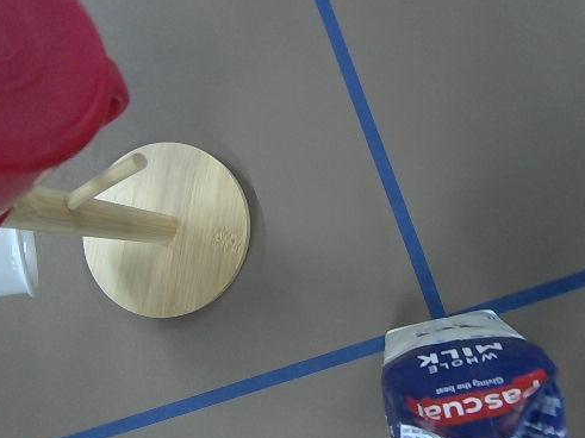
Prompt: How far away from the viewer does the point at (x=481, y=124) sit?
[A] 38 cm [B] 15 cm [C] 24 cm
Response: A

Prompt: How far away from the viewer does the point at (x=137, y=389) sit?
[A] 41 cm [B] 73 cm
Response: A

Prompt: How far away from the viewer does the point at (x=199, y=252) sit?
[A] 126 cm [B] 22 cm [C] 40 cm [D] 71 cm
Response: C

